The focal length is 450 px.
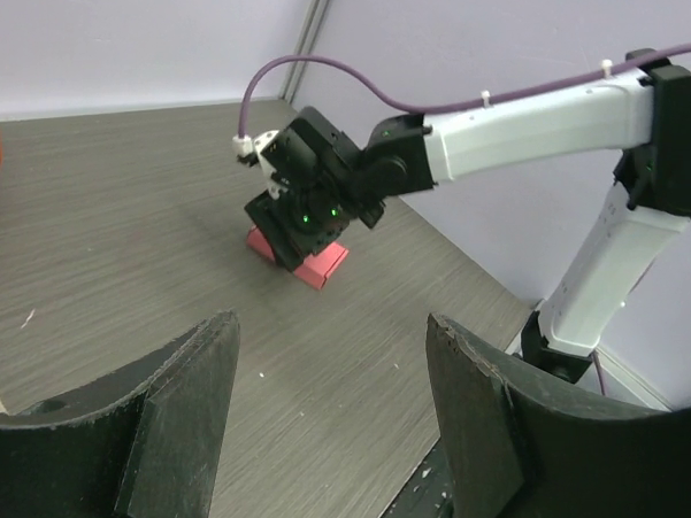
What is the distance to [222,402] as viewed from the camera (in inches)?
4.98

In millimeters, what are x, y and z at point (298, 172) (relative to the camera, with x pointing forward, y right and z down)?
(454, -47, -86)

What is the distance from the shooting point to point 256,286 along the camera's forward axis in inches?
22.76

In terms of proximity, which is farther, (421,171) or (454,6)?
(454,6)

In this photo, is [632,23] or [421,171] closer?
[421,171]

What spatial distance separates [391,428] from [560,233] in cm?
50.0

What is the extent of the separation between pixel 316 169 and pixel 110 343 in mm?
270

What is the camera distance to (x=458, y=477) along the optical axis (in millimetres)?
109

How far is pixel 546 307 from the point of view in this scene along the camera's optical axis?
541 millimetres

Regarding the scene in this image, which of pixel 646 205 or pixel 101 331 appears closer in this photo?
pixel 646 205

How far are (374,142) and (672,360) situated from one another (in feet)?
2.255

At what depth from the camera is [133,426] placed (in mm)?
71

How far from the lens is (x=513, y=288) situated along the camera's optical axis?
2.907 ft

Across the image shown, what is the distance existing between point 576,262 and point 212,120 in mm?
633

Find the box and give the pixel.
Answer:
(323,263)

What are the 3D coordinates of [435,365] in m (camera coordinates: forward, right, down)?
(0.133, 0.026, 0.032)

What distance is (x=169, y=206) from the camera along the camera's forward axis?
61.1cm

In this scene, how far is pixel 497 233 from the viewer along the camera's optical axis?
87.2 cm
